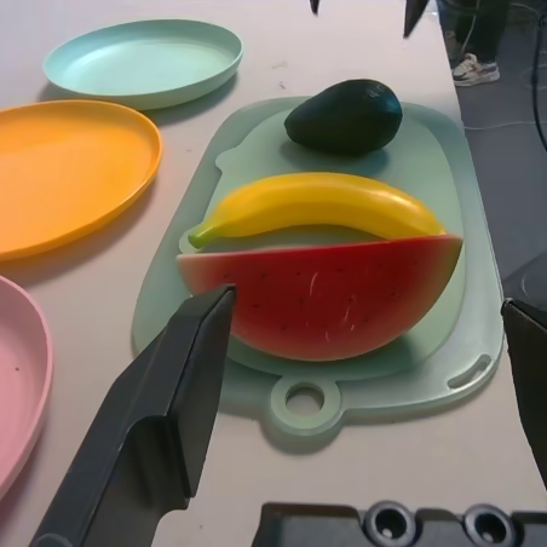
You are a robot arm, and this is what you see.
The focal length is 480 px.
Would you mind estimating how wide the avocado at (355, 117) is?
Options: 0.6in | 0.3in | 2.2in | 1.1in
2.2in
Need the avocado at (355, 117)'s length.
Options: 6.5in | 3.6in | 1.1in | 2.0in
3.6in
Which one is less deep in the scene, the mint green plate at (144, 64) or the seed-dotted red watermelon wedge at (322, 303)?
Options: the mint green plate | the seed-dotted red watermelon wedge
the seed-dotted red watermelon wedge
